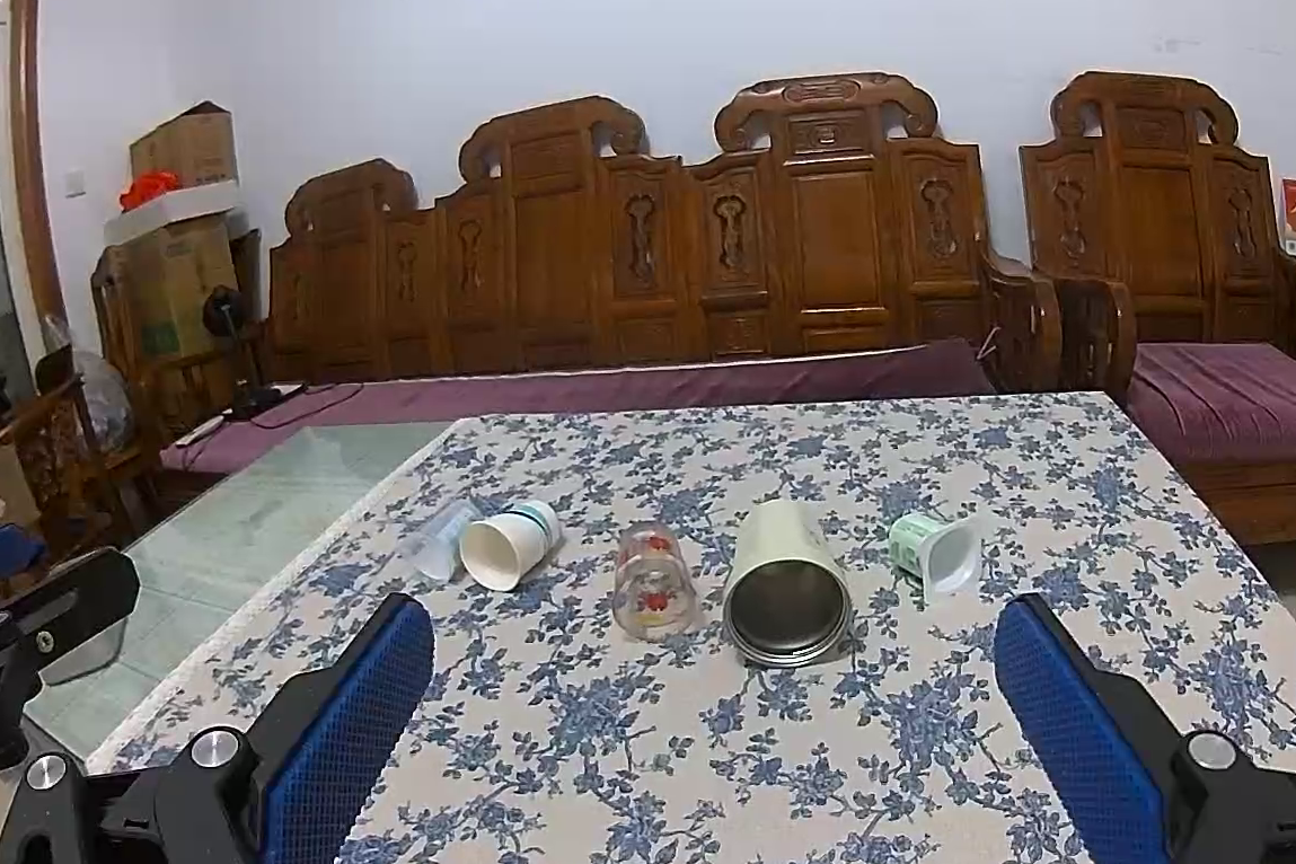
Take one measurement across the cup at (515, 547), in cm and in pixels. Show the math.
Real size ≈ 6.2 cm
Edges: (487, 519), (535, 567)
Size in pixels = √((535 − 487)² + (567 − 519)²) = 68 px
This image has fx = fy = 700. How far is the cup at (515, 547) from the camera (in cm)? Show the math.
Distance from the camera = focal length × real size ÷ size in pixels = 700 × 6.2 ÷ 68 = 63.8 cm
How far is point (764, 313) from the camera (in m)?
1.61
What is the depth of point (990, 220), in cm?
153.5
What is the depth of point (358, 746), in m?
0.08
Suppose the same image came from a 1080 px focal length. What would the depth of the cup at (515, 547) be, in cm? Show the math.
Distance from the camera = focal length × real size ÷ size in pixels = 1080 × 6.2 ÷ 68 = 98.5 cm
